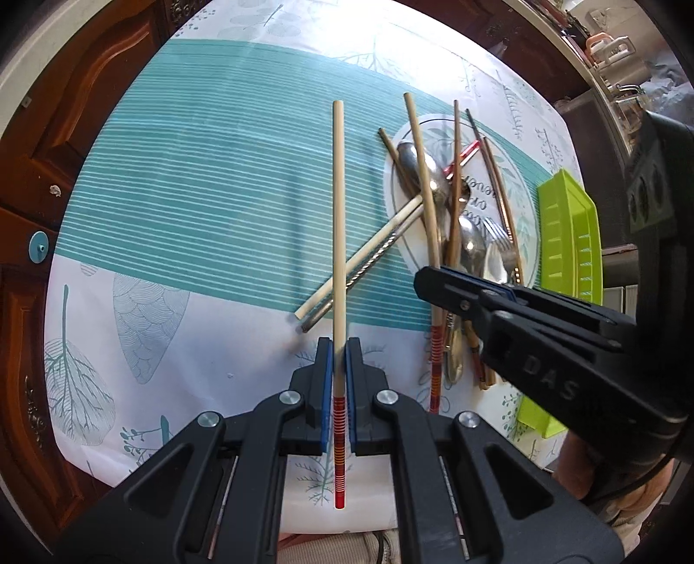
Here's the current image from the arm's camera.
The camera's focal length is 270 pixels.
larger camera distance the cloth-covered bench at <182, 182> or the pale chopstick at <338, 217>: cloth-covered bench
depth at pixel <171, 171> (centimeters): 14.8
estimated depth of pixel <318, 361> (centimeters): 10.1
